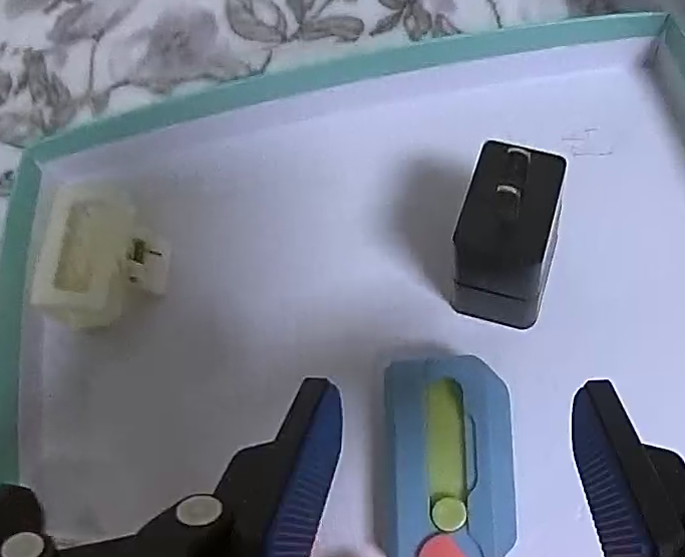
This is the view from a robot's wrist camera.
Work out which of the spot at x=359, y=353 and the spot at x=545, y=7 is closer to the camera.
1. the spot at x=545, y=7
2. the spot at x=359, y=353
2
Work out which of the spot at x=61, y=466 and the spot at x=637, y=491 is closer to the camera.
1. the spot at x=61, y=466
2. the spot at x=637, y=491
2
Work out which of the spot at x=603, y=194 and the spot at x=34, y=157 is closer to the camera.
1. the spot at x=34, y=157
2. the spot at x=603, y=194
2
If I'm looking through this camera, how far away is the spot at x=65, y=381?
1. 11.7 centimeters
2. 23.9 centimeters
2
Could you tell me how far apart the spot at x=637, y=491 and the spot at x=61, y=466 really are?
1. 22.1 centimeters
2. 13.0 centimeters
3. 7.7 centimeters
1
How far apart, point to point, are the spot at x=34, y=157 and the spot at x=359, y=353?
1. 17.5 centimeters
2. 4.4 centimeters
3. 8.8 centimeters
1
